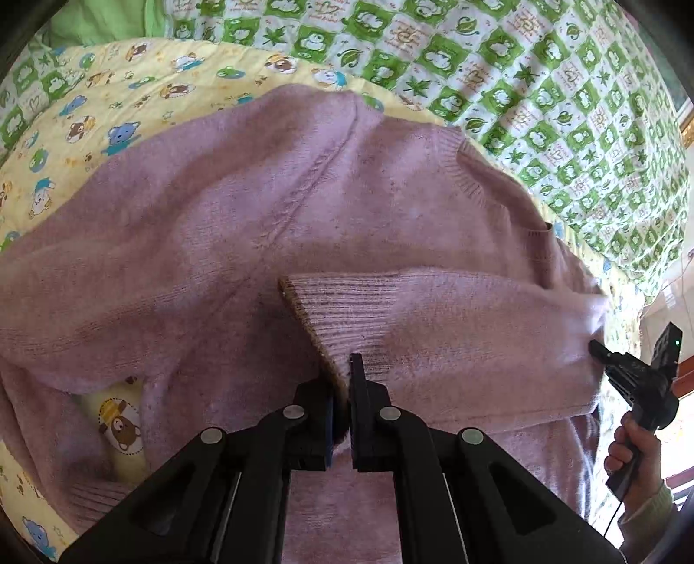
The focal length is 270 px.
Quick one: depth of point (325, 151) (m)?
Approx. 0.138 m.

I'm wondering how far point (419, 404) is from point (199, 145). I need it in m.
Approx. 0.197 m.

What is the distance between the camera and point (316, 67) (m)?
Approx. 0.191 m.

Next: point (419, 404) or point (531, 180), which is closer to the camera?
Point (419, 404).

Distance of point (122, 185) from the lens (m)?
Approx. 0.104 m.

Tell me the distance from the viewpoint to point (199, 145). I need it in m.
Approx. 0.122 m.

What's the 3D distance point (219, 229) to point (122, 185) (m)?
Approx. 0.072 m.

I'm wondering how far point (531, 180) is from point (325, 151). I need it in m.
Approx. 0.312 m.

